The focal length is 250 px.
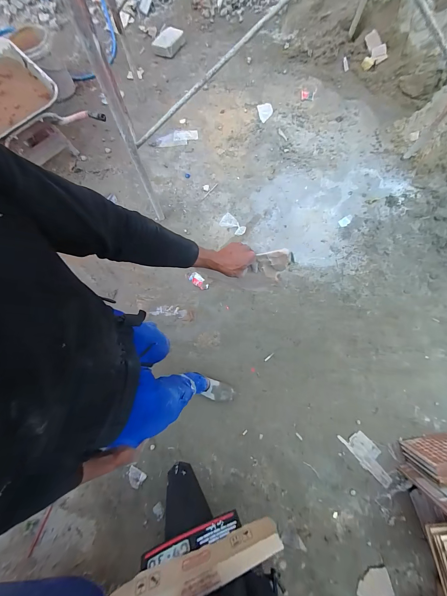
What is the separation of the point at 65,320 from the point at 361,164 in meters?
2.406

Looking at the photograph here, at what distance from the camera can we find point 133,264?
1.725 metres

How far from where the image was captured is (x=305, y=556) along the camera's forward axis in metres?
1.236

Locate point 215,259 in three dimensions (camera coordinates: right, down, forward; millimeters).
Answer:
(-19, -95, 609)

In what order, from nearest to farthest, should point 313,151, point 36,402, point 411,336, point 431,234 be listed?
1. point 36,402
2. point 411,336
3. point 431,234
4. point 313,151

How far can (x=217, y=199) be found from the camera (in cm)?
186.5

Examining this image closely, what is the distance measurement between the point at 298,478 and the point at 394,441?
1.857 feet

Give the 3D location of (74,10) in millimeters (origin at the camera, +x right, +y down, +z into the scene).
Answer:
(-455, -877, 732)

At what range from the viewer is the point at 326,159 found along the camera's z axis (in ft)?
6.581

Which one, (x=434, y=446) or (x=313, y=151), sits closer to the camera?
(x=434, y=446)

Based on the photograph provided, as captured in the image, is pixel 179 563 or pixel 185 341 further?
pixel 185 341

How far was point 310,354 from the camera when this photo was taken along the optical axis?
1493 mm

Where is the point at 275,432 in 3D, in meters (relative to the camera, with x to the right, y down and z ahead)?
(0.281, 0.733, 1.376)

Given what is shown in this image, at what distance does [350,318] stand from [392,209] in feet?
3.161

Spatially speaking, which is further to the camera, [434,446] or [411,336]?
[411,336]

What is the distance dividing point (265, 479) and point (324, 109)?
2812 millimetres

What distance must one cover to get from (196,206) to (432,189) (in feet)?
5.914

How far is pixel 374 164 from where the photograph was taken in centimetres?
198.2

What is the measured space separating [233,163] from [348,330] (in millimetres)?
1527

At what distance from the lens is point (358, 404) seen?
4.693ft

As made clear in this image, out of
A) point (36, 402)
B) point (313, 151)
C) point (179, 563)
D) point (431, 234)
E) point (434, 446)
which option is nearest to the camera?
point (36, 402)

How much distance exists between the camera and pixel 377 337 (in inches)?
59.99

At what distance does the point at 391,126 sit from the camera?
2.088 m
